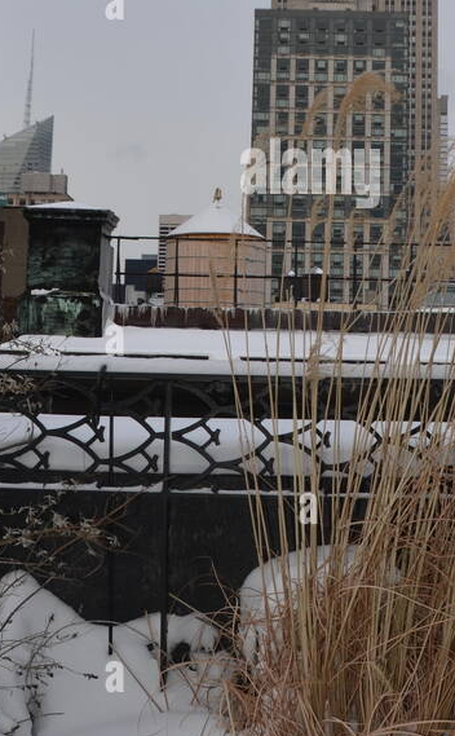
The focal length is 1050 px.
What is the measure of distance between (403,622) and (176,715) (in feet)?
2.41

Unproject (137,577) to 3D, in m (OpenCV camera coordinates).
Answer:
(-0.24, 0.57, 3.02)

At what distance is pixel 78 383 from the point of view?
3034 mm

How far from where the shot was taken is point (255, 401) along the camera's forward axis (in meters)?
2.99

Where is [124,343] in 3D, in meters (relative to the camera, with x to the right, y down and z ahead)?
(-0.63, -0.16, 6.54)

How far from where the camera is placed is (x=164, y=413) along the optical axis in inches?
116

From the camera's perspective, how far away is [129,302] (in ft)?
40.6

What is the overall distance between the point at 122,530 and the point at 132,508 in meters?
0.06

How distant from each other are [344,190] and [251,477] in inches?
29.5

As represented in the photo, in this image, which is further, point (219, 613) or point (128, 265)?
point (128, 265)

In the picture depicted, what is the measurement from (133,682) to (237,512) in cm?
51

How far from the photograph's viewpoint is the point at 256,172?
2.75 meters

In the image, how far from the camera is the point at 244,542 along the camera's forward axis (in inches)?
117

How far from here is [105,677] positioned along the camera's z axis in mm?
2912

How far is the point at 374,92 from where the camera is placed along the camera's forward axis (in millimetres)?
2403

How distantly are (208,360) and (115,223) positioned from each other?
416 cm

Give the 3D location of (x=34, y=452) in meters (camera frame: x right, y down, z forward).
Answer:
(-0.54, 0.23, 3.07)

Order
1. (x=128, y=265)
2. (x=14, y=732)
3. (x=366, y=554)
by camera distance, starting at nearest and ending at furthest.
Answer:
(x=366, y=554), (x=14, y=732), (x=128, y=265)

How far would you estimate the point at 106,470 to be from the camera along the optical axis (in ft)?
10.1

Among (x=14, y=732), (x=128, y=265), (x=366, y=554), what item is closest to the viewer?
(x=366, y=554)

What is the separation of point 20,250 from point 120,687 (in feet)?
69.5

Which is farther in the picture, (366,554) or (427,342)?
(427,342)

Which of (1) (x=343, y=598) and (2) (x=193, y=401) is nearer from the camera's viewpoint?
(1) (x=343, y=598)
